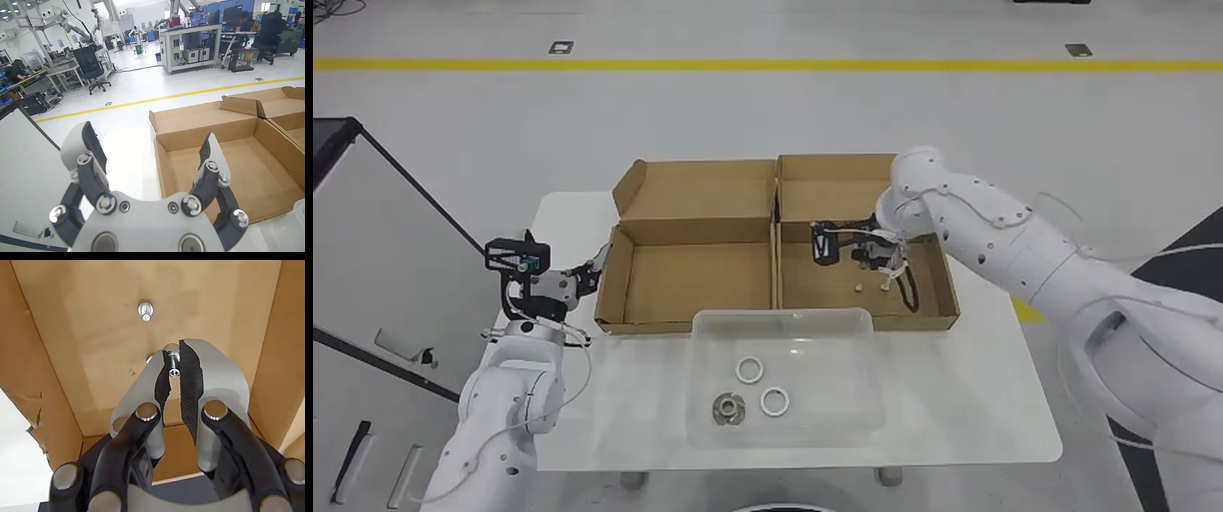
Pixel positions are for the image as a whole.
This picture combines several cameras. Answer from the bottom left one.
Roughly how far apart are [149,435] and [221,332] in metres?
0.14

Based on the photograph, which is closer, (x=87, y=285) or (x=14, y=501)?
(x=87, y=285)

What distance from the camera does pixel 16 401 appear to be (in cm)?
16.2

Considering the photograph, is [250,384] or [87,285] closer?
[87,285]

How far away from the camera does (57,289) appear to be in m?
0.17

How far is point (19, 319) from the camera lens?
168 mm

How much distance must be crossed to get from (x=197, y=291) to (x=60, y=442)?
0.18 metres

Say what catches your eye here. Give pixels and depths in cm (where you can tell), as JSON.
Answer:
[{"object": "small screw", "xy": [172, 364]}, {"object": "loose bolt", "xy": [145, 309], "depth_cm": 17.5}]

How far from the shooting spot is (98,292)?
0.17 meters

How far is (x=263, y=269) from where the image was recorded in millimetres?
161

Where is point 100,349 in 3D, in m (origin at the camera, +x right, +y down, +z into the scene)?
(-0.046, -0.032, 0.207)

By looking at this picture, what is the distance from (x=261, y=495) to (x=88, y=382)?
196 millimetres

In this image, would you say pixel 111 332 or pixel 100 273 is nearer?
pixel 100 273

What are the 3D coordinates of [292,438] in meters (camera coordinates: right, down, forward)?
(0.149, 0.059, 0.231)

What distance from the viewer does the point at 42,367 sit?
201mm

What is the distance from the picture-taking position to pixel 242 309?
18.5cm

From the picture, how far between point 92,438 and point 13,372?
144 mm

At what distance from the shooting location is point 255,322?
0.638 ft
